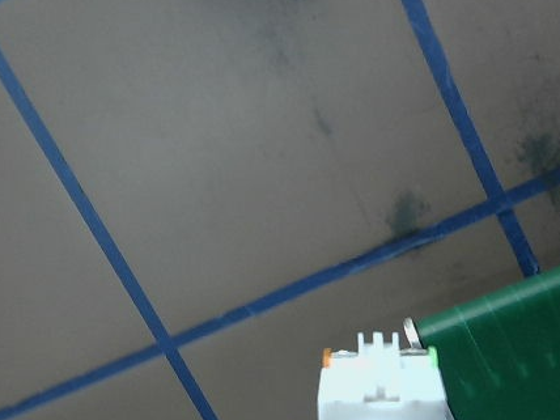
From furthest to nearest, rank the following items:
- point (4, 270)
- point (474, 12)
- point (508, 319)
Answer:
point (4, 270) > point (474, 12) > point (508, 319)

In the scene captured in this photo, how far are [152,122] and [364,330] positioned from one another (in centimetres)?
18.8

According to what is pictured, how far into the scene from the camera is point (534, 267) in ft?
1.20

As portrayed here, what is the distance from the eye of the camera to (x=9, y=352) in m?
0.43

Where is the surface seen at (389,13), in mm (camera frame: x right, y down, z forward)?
(63, -112, 348)

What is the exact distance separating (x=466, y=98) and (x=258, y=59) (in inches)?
4.91

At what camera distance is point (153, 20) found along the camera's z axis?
0.37m

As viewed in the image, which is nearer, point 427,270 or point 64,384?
point 427,270

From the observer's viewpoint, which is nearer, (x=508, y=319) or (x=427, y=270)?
(x=508, y=319)

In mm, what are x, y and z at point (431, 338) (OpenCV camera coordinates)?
(81, 69, 316)

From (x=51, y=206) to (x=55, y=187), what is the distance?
1.3cm

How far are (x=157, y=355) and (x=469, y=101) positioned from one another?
26.3 cm

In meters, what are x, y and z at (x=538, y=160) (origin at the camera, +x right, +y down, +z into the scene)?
(0.155, -0.030, 0.353)

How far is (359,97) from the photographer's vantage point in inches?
14.19

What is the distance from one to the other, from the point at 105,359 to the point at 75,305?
4.3 cm

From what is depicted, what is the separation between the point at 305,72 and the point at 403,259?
0.427 ft

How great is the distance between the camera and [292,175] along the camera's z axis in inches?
14.85

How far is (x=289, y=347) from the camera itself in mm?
403

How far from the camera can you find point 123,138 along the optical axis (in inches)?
15.24

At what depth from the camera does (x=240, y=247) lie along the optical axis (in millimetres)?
393

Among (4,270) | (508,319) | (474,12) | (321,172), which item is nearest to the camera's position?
(508,319)

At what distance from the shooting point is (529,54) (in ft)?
1.12

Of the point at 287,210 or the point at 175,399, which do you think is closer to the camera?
the point at 287,210
